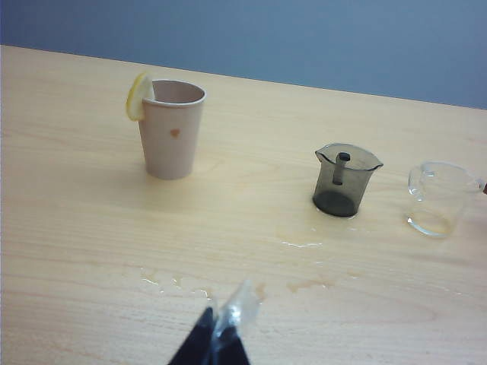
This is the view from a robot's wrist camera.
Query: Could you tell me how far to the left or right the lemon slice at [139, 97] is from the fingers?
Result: left by 9.6cm
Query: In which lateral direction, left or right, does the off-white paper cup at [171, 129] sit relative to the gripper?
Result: left
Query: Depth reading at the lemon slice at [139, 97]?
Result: 32.2cm
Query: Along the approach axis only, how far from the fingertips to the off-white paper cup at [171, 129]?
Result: 26.4cm
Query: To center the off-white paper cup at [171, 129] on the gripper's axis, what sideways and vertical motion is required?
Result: left by 7.2cm, down by 4.1cm
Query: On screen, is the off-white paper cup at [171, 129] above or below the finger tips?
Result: above
